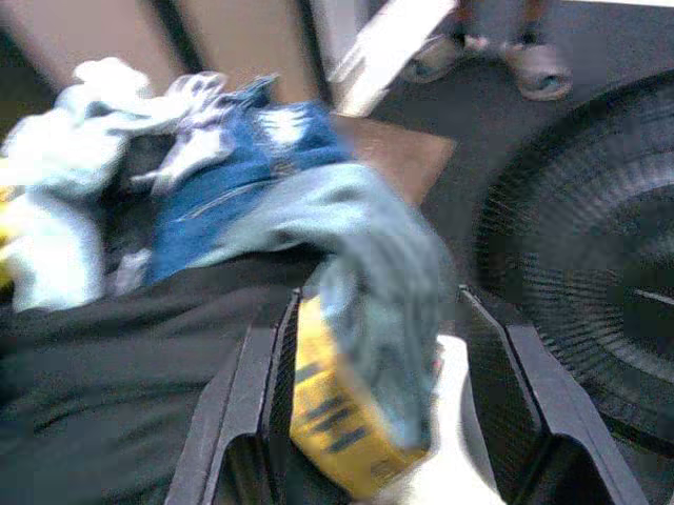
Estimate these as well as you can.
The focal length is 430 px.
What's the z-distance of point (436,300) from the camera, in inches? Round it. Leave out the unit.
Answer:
8
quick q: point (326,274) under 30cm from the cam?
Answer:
Yes.
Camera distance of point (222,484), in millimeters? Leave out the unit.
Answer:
64
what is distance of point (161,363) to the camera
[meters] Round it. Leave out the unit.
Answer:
0.18
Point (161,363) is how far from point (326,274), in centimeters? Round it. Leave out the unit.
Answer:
8
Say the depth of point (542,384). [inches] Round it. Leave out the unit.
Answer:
3
